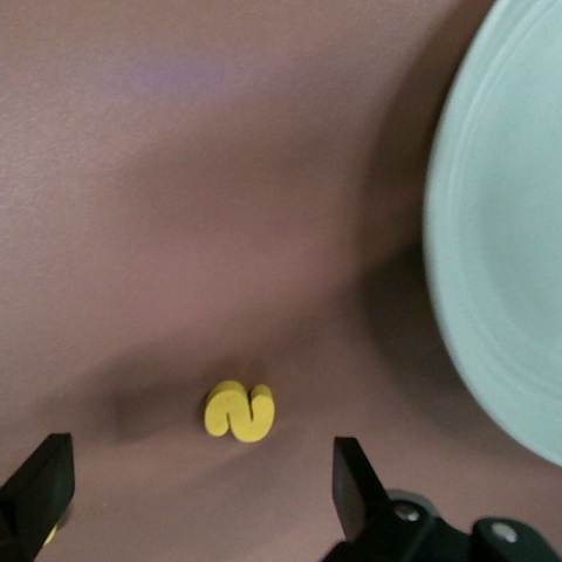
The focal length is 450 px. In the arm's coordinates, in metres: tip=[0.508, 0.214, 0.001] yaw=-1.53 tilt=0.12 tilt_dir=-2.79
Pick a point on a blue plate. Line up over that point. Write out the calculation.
Blue plate: at (516, 211)
Going straight down, the gripper lands at: (207, 434)
Gap right in the picture ~ 0.108 m
Gap up in the picture ~ 0.084 m
Picture right, in the arm's axes = (cos(yaw), sin(yaw)) = (cos(-1.53), sin(-1.53)) = (0.041, -0.999)
Picture up, in the arm's axes = (-sin(yaw), cos(yaw)) = (0.999, 0.041)
Move = gap right * picture right + gap up * picture up = 0.108 * (0.041, -0.999) + 0.084 * (0.999, 0.041) = (0.088, -0.104) m
New position = tip + move = (0.508, 0.214) + (0.088, -0.104) = (0.596, 0.110) m
Length of the move = sqrt(0.088**2 + (-0.104)**2) = 0.136 m
Lined up before the move (within 0.02 m)? 0.136 >= 0.02, so no
